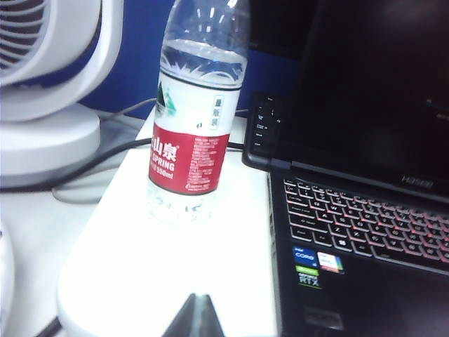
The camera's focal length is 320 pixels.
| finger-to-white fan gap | 32cm |
